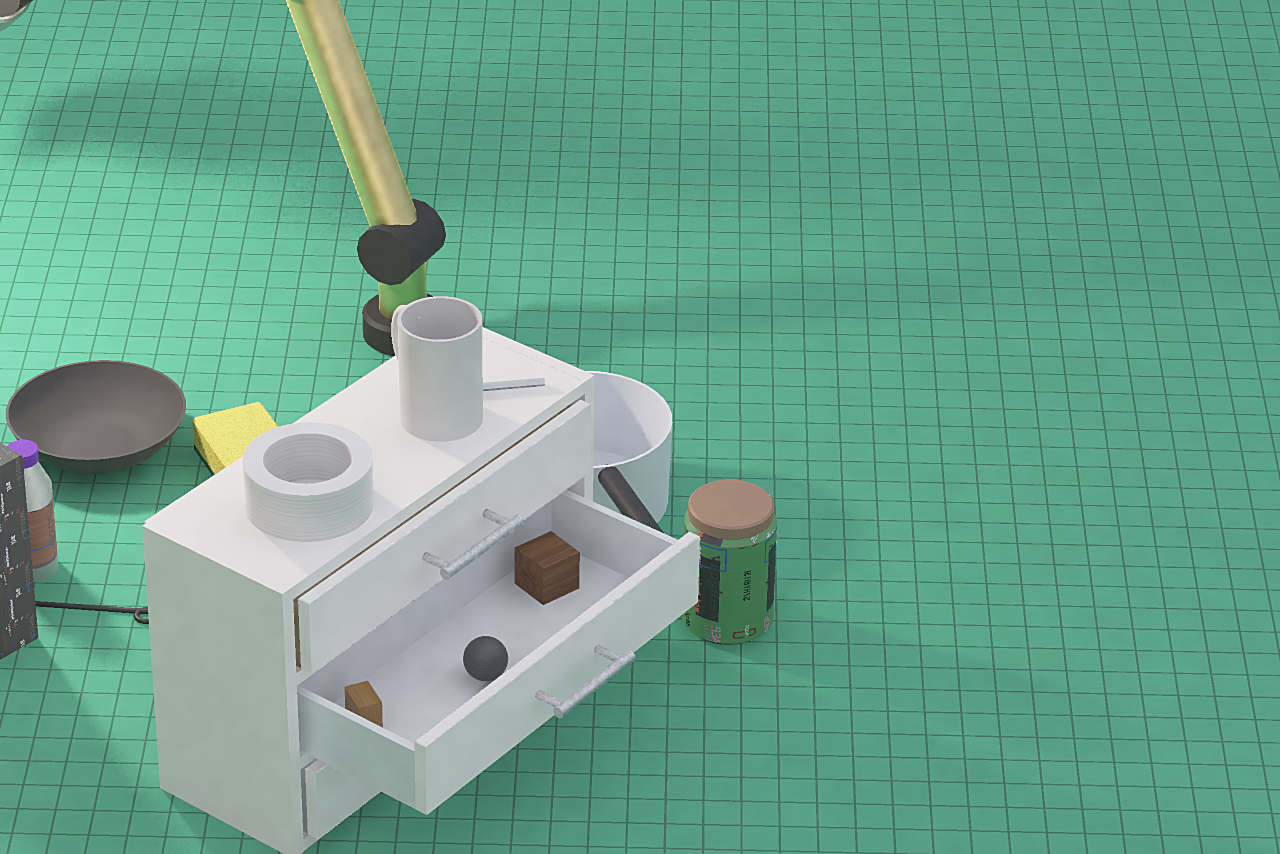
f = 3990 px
[INFO] the bowl at (x=97, y=414) vs the spot at pixel (x=317, y=647) depth delta (meters): 0.7
[INFO] depth of the block at (x=547, y=568) (meters): 3.6
[INFO] closer one (the spot at pixel (x=997, y=213), the ball at (x=485, y=658)): ball at (x=485, y=658)
[INFO] depth at the mug at (x=439, y=367) (meters): 3.5
[INFO] the ball at (x=485, y=658) to the bowl at (x=97, y=414) straight line (meters): 0.7
